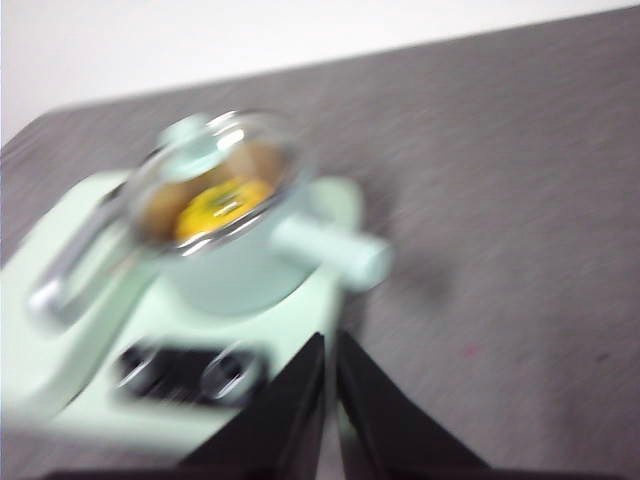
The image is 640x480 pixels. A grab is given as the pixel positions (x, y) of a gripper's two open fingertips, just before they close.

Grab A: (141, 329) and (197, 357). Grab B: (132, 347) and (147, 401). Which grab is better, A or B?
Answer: B

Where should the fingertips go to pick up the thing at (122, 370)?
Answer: [[111, 404], [173, 337]]

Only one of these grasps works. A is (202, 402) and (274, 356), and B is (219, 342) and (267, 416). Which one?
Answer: A

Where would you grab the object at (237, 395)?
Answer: [[230, 420], [247, 340]]

